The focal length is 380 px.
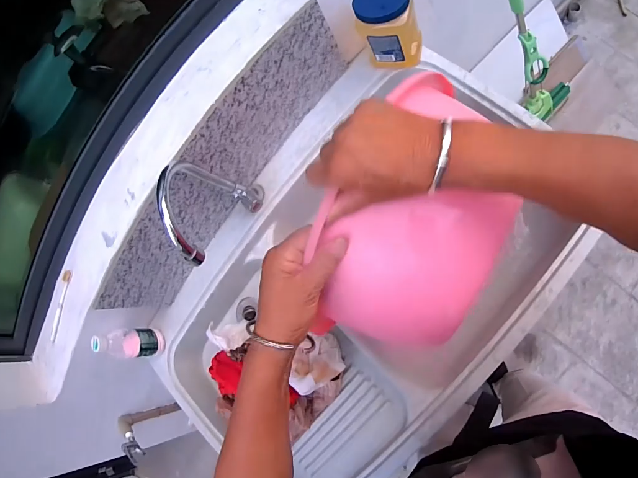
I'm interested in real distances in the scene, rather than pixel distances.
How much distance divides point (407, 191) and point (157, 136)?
1.558 feet

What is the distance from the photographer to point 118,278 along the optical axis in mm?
571

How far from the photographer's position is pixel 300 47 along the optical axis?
1.792 feet

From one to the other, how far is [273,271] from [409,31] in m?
0.47

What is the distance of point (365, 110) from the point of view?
28.4 centimetres

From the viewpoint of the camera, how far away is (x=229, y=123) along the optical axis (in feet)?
1.82

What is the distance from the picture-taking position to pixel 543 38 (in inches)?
41.92

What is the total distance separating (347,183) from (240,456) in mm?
264

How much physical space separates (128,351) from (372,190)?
2.063ft

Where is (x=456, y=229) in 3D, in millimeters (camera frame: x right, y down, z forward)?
(137, -10, 365)

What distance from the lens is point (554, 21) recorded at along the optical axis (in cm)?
103.9

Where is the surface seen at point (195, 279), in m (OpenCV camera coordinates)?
(-0.251, 0.078, 0.739)

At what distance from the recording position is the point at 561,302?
1.15 m

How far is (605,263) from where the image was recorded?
1159 millimetres

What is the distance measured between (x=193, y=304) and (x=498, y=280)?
1.981 ft

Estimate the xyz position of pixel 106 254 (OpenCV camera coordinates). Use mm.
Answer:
(-377, 24, 593)

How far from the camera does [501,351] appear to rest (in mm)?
500

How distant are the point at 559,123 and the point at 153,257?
1311 mm
